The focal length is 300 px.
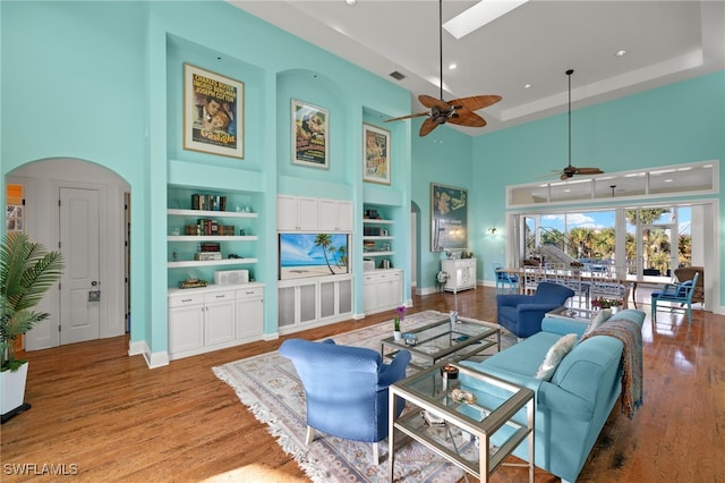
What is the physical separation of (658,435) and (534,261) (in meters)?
7.43

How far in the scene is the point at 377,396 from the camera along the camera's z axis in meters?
2.06

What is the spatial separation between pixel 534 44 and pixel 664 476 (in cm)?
649

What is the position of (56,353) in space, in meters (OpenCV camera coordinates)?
(-4.14, 1.51, 4.08)

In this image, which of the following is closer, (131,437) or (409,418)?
(409,418)

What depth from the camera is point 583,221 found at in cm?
945

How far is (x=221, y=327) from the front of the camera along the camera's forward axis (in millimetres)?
4297

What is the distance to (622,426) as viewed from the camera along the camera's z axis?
2514 millimetres

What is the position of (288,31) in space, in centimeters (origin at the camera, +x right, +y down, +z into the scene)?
(-121, -343, 493)

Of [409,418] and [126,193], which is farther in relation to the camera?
[126,193]

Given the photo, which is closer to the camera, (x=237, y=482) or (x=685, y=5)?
(x=237, y=482)

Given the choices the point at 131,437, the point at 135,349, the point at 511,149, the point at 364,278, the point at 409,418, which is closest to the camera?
the point at 409,418

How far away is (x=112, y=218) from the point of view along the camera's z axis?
185 inches

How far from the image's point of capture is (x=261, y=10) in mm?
4492

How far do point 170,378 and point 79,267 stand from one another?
8.21ft

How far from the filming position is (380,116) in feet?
21.5

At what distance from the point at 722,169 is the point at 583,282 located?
3.53 m

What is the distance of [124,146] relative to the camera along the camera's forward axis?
13.2ft

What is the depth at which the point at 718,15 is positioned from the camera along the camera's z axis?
4398 mm

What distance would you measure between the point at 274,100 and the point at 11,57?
289cm

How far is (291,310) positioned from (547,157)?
818 cm

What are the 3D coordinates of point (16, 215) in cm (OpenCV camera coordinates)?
(-459, -34, 400)

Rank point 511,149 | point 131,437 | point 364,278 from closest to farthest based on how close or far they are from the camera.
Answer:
point 131,437 → point 364,278 → point 511,149
